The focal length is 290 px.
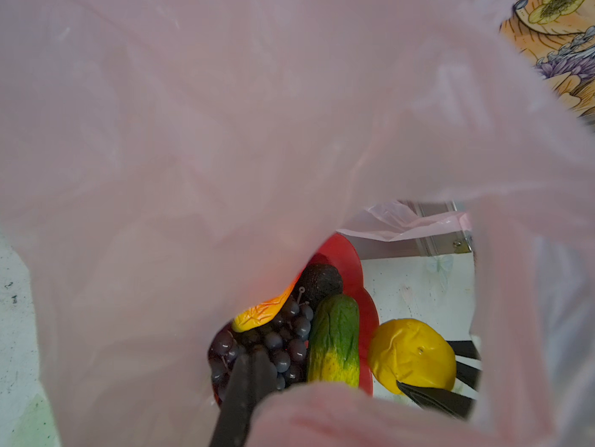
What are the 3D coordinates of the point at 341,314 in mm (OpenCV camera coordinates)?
(43, 90, 317)

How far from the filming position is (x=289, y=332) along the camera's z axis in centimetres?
29.8

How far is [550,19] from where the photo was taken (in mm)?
507

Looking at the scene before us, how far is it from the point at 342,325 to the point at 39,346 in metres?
0.265

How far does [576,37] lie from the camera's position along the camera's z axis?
536 millimetres

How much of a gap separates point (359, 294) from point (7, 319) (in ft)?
1.146

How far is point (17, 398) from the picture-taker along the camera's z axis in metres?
0.178

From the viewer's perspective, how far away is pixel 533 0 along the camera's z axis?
0.483m

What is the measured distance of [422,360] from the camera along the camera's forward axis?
0.291 m

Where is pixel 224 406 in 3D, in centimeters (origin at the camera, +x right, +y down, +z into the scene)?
(-1.9, 4.3, 7.1)

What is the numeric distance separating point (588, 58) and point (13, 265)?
2.838 feet

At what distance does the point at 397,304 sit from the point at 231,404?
45.3 cm

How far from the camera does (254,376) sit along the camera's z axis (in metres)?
0.081

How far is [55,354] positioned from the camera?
0.189 m

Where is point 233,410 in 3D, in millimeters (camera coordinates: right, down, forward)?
(-16, 42, 69)

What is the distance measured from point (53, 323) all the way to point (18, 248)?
0.059 metres

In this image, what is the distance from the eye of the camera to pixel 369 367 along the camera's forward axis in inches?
12.45
